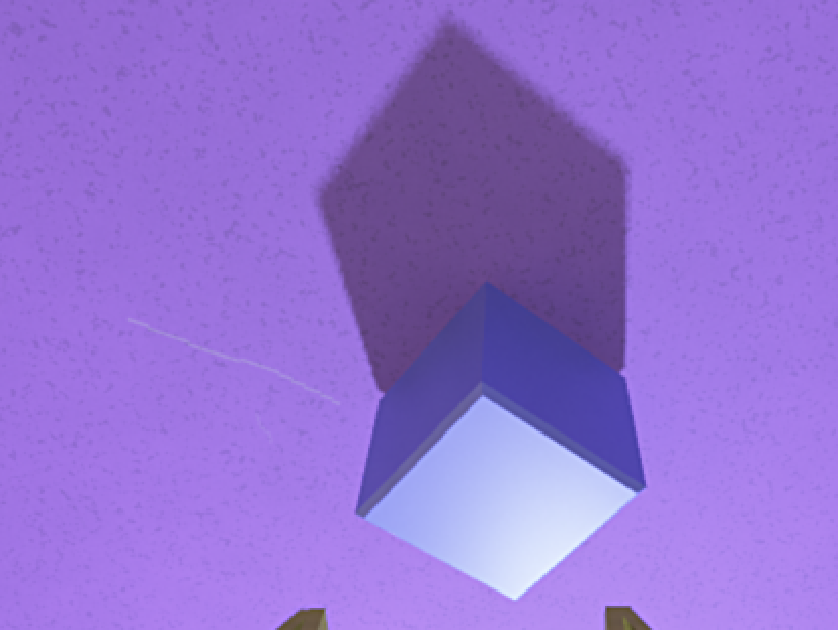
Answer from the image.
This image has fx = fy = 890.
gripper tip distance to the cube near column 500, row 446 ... 3.2 centimeters
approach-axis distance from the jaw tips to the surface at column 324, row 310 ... 6.7 centimeters
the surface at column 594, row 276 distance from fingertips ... 7.9 centimeters
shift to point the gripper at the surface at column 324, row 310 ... left 3.4 centimeters, up 2.5 centimeters
